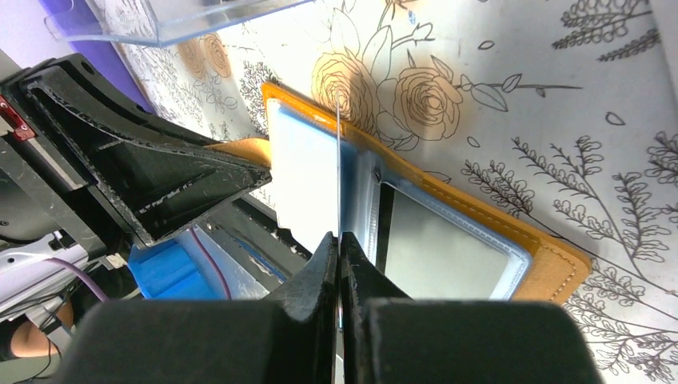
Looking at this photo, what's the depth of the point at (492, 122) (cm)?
10.3
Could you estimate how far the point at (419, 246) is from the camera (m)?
0.148
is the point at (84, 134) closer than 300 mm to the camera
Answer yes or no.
Yes.
